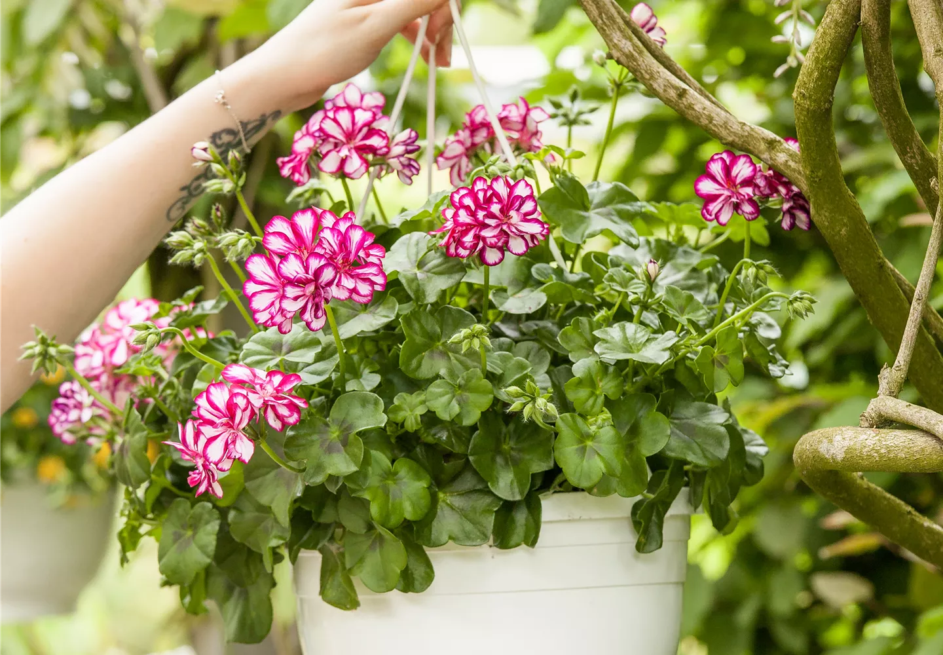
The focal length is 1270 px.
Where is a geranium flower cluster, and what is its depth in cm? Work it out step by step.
Position in the image: (350, 141)
Edge pixels: (278, 160), (418, 135)
Span in the image = √((418 − 278)² + (160 − 135)²) = 142 px
Real span ≈ 9.5 cm
Depth = focal length × real span ÷ span in the image = 1270 × 9.5 ÷ 142 = 85.0 cm
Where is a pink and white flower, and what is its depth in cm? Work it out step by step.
Position in the image: (492, 220)
Edge pixels: (436, 230), (539, 211)
Span in the image = √((539 − 436)² + (230 − 211)²) = 105 px
Real span ≈ 6.2 cm
Depth = focal length × real span ÷ span in the image = 1270 × 6.2 ÷ 105 = 75.0 cm
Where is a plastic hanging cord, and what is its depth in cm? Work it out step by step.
Position in the image: (398, 105)
Edge pixels: (358, 216), (426, 16)
Span in the image = √((426 − 358)² + (216 − 16)²) = 211 px
Real span ≈ 14.0 cm
Depth = focal length × real span ÷ span in the image = 1270 × 14.0 ÷ 211 = 84.3 cm
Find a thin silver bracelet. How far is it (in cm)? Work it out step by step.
Position in the image: (230, 109)
Edge pixels: (216, 72), (248, 151)
Span in the image = √((248 − 216)² + (151 − 72)²) = 85 px
Real span ≈ 6.2 cm
Depth = focal length × real span ÷ span in the image = 1270 × 6.2 ÷ 85 = 92.6 cm
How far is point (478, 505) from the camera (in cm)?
75.7
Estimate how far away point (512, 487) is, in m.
0.752
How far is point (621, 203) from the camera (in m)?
0.866
